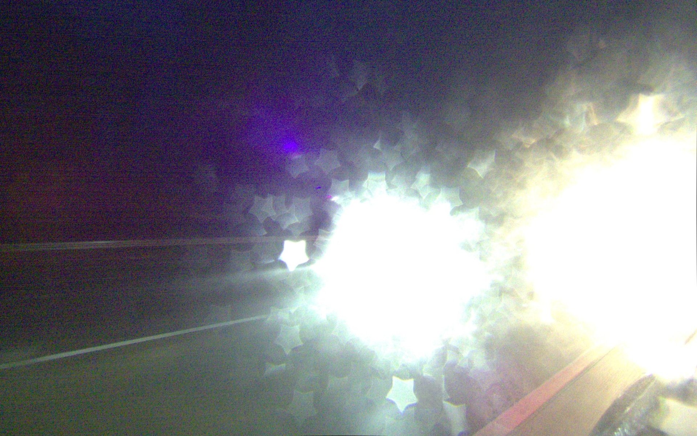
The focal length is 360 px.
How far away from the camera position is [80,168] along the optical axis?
24208 mm

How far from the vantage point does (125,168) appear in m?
36.5

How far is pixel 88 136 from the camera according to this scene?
2317 cm

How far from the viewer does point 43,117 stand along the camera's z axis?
33.0 m

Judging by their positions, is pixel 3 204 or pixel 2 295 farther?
pixel 3 204

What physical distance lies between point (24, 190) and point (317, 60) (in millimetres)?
26959

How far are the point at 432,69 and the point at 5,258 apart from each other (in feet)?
60.7

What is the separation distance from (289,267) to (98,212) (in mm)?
19003

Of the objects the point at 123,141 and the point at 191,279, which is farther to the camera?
the point at 123,141

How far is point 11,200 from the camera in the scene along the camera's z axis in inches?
821

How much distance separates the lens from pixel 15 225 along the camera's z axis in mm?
21000

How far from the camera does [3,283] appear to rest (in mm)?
8270

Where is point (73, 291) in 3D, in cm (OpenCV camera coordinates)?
(-536, 148, 715)

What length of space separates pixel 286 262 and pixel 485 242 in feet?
29.3

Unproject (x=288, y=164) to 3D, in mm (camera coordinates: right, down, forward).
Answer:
(-4595, -3986, 30153)

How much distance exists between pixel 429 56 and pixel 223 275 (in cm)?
906

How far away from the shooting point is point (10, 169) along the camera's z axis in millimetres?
22008

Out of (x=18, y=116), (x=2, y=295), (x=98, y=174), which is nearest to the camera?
(x=2, y=295)

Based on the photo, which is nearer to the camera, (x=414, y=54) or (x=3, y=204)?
(x=414, y=54)

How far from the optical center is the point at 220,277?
29.5 feet

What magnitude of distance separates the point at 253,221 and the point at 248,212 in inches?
124

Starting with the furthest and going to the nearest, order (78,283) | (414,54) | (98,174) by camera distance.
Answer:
(98,174) → (78,283) → (414,54)

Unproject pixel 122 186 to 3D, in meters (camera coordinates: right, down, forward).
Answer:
(-22.27, -2.62, 36.31)
